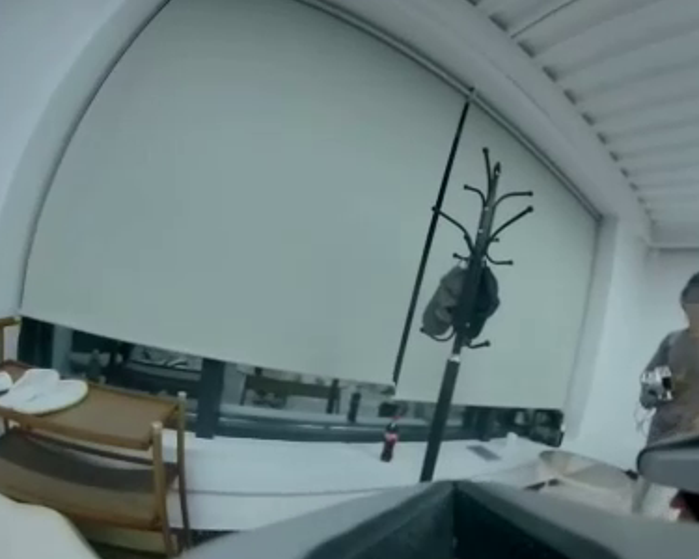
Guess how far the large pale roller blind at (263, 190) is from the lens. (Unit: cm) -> As far as I can tell, the large pale roller blind at (263, 190) is 126 cm from the camera.
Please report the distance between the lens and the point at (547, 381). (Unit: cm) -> In this image, the depth of the point at (547, 381) is roughly 169 cm.
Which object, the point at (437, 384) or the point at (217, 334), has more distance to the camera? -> From the camera's viewpoint, the farther of the point at (437, 384) and the point at (217, 334) is the point at (437, 384).
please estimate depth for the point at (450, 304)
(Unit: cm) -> The camera depth at the point at (450, 304) is 95 cm.
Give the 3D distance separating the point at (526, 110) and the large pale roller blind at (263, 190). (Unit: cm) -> The straight-line distance between the point at (526, 110) and the large pale roller blind at (263, 190) is 169 cm.
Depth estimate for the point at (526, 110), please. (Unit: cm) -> From where the picture was taken, the point at (526, 110) is about 157 cm away.
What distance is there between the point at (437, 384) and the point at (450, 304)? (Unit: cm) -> The point at (437, 384) and the point at (450, 304) are 69 cm apart.
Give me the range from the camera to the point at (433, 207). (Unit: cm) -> The camera sees the point at (433, 207) at a depth of 108 cm.
